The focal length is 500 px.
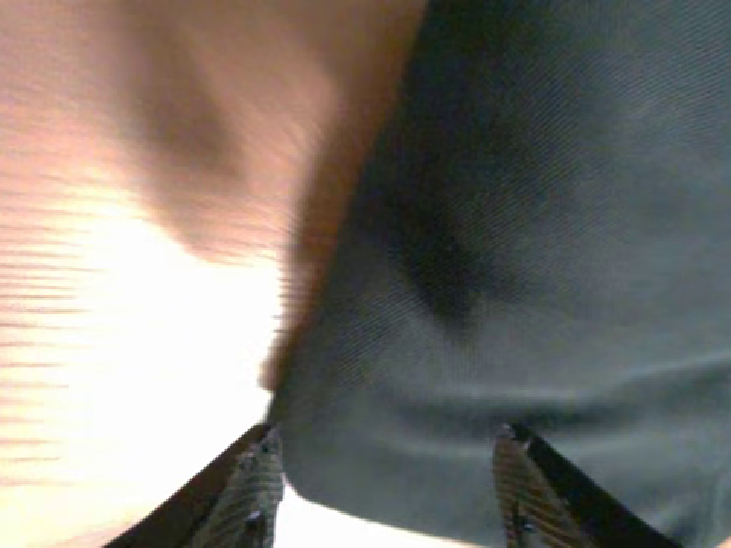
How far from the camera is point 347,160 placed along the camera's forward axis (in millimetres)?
142

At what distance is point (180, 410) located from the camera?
157 millimetres

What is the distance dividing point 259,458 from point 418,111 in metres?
0.100

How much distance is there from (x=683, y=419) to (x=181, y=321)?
0.675 ft

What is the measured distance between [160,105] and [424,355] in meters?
0.103

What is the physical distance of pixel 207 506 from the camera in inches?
2.51

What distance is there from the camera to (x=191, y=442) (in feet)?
0.529

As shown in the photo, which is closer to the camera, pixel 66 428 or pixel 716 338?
pixel 66 428

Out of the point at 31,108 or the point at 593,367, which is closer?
the point at 31,108

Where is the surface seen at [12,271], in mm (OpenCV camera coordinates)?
(-92, -1, 133)

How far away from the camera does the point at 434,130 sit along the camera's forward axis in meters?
0.140

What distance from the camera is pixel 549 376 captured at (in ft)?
0.565

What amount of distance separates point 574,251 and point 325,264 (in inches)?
3.15

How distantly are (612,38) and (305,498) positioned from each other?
177mm

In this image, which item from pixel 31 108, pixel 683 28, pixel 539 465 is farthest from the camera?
pixel 683 28

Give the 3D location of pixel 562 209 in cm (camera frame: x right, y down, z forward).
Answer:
(6.1, -2.0, 15.0)

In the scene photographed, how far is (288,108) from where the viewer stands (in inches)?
5.25

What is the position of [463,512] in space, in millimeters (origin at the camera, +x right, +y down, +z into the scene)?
(39, 94, 192)

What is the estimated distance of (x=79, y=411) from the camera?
0.150 metres

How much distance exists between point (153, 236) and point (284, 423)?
7.2cm

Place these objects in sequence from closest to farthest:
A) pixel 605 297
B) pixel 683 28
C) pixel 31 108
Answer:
1. pixel 31 108
2. pixel 683 28
3. pixel 605 297

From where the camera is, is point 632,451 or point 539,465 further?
point 632,451

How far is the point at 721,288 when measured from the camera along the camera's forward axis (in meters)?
0.182
